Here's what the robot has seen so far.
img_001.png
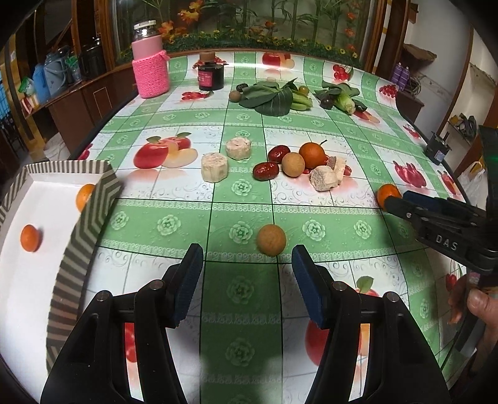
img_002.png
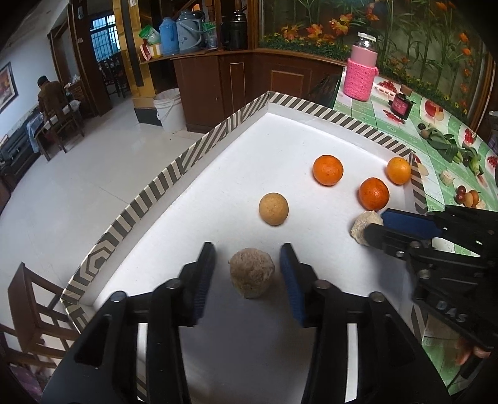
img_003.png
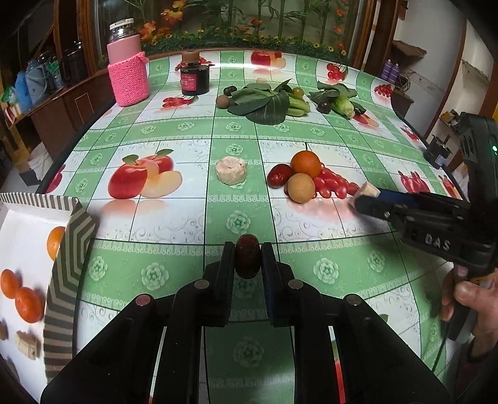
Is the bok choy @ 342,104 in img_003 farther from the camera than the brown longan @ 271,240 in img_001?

yep

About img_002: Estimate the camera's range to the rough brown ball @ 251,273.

109 millimeters

